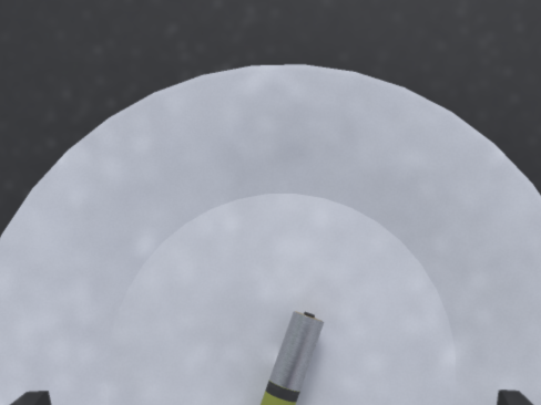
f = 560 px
From where the picture was taken, the plate at x=258, y=235 is about 25.8 centimeters away.
The distance separating the surface at x=233, y=231 and the battery at x=288, y=374 is roughly 7.0 centimeters.
The battery at x=288, y=374 has a depth from the camera of 23.1 centimeters.
Of the surface at x=370, y=207 and the surface at x=65, y=26, the one in front from the camera's view is the surface at x=370, y=207.
The surface at x=466, y=215 and the plate at x=258, y=235 sit about 9.4 centimeters from each other.
Measured in 3D, the distance from the surface at x=89, y=159 to the surface at x=65, y=26 is 8.3 centimeters.
From the surface at x=370, y=207 to the surface at x=225, y=227 it is 6.8 centimeters.
